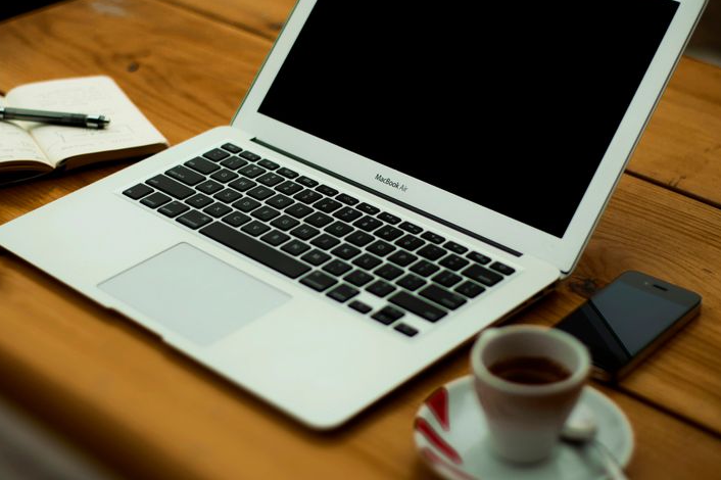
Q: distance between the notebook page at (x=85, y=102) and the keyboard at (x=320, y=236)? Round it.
around 29 centimeters
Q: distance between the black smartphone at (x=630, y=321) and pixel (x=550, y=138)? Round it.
around 13 centimeters
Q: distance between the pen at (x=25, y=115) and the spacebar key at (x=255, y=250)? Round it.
around 26 centimeters
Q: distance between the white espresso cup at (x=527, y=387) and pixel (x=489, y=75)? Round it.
around 30 centimeters
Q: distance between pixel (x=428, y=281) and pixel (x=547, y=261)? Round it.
around 8 centimeters
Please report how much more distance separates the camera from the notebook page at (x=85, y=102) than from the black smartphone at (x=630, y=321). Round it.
around 24 centimeters
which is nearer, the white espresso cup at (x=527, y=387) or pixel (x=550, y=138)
the white espresso cup at (x=527, y=387)
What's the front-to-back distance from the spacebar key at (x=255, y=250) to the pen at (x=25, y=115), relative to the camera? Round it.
around 15 centimeters
